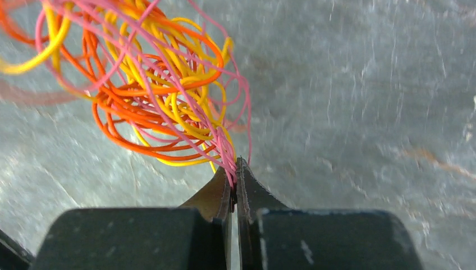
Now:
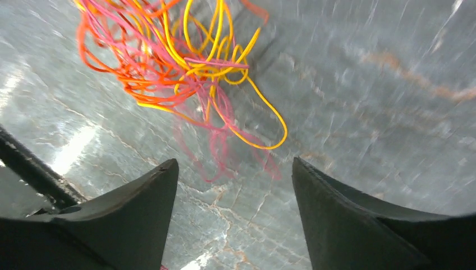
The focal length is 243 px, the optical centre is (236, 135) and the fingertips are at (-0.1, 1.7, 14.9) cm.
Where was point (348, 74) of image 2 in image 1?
[386, 171]
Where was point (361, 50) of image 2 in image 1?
[395, 149]
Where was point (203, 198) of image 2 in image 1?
out of view
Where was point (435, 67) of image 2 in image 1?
[470, 157]
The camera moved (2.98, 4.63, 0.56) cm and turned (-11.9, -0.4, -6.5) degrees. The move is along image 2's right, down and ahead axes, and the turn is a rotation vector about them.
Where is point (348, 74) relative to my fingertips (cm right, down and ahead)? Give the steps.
Same point in image 1: (386, 171)
Lens distortion: small
With the camera's turn undone = (386, 171) rotated by (11.9, 0.4, 6.5) degrees = (384, 137)
Shift in y = 137 - 74 = 63 px
Pixels from centre = 137 - 135 = 2 px
Depth = (focal length · move down - pixels from centre · move ahead) / shift = (243 · 4.63 - 2 · 0.56) / 63 = (1125.09 - 1.12) / 63 = 1123.97 / 63 = 17.8 cm
Right of the camera = (x - centre x) · depth / focal length = (348 - 236) · 17.8 / 243 = 8.2 cm
Down from the camera = (y - centre y) · depth / focal length = (74 - 135) · 17.8 / 243 = -4.5 cm
From the fingertips = (right, down, depth) - fingertips = (8.2, -4.5, 17.8) - (-0.1, 1.7, 14.9) = (8.3, -6.2, 2.9) cm
Between the fingers? no
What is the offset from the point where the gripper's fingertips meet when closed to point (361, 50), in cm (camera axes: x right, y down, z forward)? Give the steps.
Same point in image 1: (395, 149)
Lens distortion: small
With the camera's turn undone = (395, 149) rotated by (11.9, 0.4, 6.5) degrees = (398, 117)
Shift in y = 117 - 50 = 67 px
Pixels from centre = 117 - 135 = -18 px
Depth = (focal length · move down - pixels from centre · move ahead) / shift = (243 · 4.63 - (-18) · 0.56) / 67 = (1125.09 - (-10.08)) / 67 = 1135.17 / 67 = 16.9 cm
Right of the camera = (x - centre x) · depth / focal length = (361 - 236) · 16.9 / 243 = 8.7 cm
Down from the camera = (y - centre y) · depth / focal length = (50 - 135) · 16.9 / 243 = -5.9 cm
From the fingertips = (right, down, depth) - fingertips = (8.7, -5.9, 16.9) - (-0.1, 1.7, 14.9) = (8.8, -7.6, 2.0) cm
Between the fingers? no
